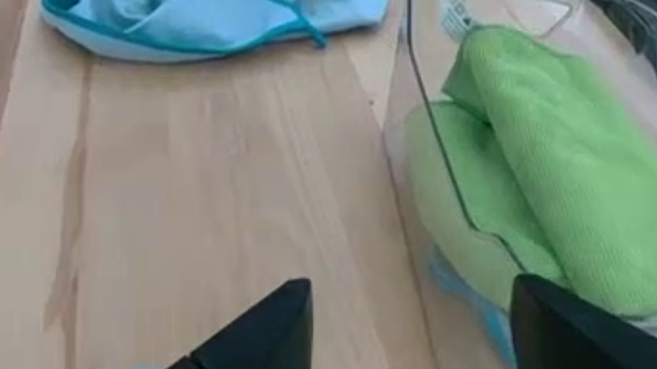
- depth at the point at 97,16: 43 centimeters
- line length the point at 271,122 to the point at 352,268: 13 centimeters
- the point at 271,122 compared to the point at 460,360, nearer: The point at 460,360
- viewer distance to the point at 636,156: 32 centimeters
